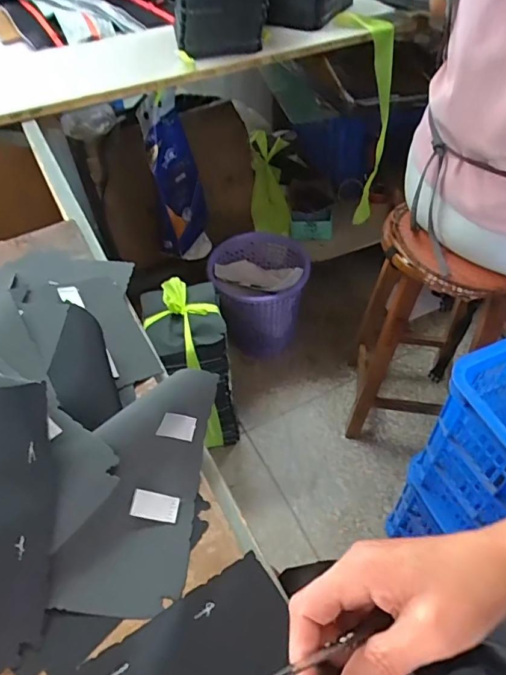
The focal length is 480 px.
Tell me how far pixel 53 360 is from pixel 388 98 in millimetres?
1351

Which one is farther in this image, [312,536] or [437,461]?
[312,536]

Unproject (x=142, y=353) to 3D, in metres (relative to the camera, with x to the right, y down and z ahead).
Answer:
(-0.116, 0.017, 0.508)

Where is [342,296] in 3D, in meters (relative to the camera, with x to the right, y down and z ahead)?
(0.306, -0.140, 1.635)

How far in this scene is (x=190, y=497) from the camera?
39.4 cm

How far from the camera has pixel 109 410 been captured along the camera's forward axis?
43.0cm

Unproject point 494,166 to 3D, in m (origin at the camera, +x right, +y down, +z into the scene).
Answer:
(0.348, -0.245, 0.690)

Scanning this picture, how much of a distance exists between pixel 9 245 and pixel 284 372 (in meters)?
0.964

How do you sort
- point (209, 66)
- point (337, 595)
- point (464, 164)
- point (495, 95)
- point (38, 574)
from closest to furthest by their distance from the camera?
1. point (337, 595)
2. point (38, 574)
3. point (495, 95)
4. point (464, 164)
5. point (209, 66)

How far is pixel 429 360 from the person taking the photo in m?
1.430

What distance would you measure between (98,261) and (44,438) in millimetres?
314

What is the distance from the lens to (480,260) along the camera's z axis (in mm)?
791

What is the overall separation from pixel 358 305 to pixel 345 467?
24.44 inches

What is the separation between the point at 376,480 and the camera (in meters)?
1.207

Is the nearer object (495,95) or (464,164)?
(495,95)

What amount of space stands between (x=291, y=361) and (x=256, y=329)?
156 mm

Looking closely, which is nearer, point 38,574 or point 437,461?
point 38,574

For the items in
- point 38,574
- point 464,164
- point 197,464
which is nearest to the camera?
point 38,574

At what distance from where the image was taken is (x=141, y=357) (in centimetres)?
50.2

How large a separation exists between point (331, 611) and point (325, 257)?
1.377 meters

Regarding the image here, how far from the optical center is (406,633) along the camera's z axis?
212 millimetres

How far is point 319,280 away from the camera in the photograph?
1.592m

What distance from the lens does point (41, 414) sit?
1.199 ft
